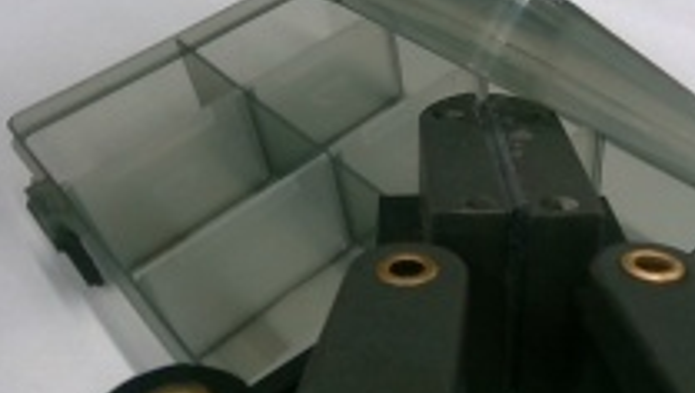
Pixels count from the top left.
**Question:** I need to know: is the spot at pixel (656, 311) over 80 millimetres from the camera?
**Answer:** no

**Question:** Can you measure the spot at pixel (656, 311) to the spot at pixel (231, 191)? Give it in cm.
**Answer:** Going straight from the spot at pixel (656, 311) to the spot at pixel (231, 191) covers 21.0 centimetres.

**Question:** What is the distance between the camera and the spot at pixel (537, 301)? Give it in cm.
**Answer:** The camera sees the spot at pixel (537, 301) at a depth of 7.8 centimetres.

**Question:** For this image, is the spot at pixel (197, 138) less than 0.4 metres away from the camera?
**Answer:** yes

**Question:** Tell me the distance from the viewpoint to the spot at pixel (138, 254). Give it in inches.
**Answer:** In this image, the depth of the spot at pixel (138, 254) is roughly 9.8 inches.

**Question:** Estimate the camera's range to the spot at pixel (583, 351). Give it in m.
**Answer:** The spot at pixel (583, 351) appears at a camera distance of 0.076 metres.

